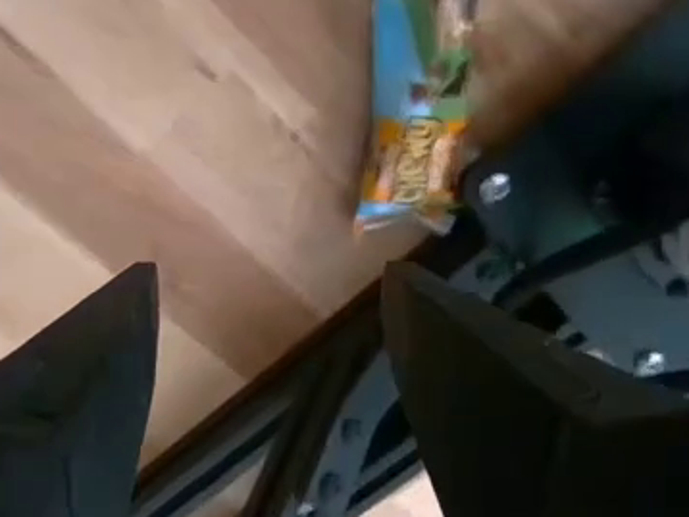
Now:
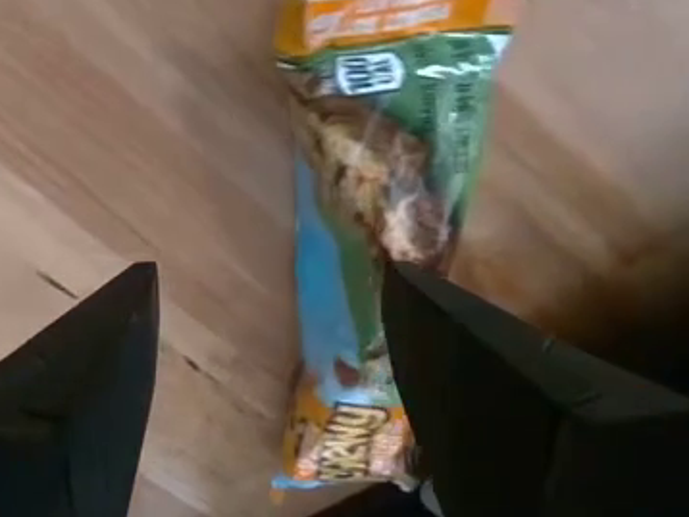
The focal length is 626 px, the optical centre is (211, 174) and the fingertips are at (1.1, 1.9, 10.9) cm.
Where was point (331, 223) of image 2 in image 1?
out of view
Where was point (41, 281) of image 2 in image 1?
[194, 69]
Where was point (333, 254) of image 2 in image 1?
[402, 12]
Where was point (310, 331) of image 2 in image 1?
[385, 76]
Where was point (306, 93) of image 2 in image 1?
out of view
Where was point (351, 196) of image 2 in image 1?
out of view
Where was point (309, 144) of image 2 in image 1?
out of view
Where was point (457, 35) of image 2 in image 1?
out of view
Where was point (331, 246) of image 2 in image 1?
[401, 6]
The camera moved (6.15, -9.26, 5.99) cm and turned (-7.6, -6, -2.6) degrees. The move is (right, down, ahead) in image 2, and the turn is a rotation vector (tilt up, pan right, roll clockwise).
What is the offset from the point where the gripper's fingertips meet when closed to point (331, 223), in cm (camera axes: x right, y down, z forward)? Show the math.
Same point in image 1: out of view, so can't triangulate
Estimated depth: about 12.1 cm
Right of the camera = (x - centre x) * depth / focal length = (331 - 211) * 12.1 / 626 = 2.3 cm
Down from the camera = (y - centre y) * depth / focal length = (223 - 174) * 12.1 / 626 = 0.9 cm
Offset = (right, down, depth) - fingertips = (2.3, 0.9, 12.1) - (1.1, 1.9, 10.9) = (1.2, -1.0, 1.2) cm
If I closed now, would that point be between the fingertips? maybe
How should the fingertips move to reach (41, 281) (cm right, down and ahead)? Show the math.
Same point in image 1: (194, 69)
Lens distortion: small
Corrected for the turn = (194, 69) rotated by (7.6, 6, 2.6) degrees = (267, -19)
Shift in y = -19 - 281 = -300 px
Pixels from centre = -19 - 174 = -193 px
Depth = (focal length * move down - pixels from centre * move ahead) / shift = (626 * (-9.26) - (-193) * 5.99) / (-300) = (-5796.76 - (-1156.07)) / (-300) = -4640.69 / (-300) = 15.5 cm
Right of the camera = (x - centre x) * depth / focal length = (41 - 211) * 15.5 / 626 = -4.2 cm
Down from the camera = (y - centre y) * depth / focal length = (281 - 174) * 15.5 / 626 = 2.6 cm
Offset = (right, down, depth) - fingertips = (-4.2, 2.6, 15.5) - (1.1, 1.9, 10.9) = (-5.3, 0.7, 4.6) cm
If I closed now, would that point be between the fingertips? no
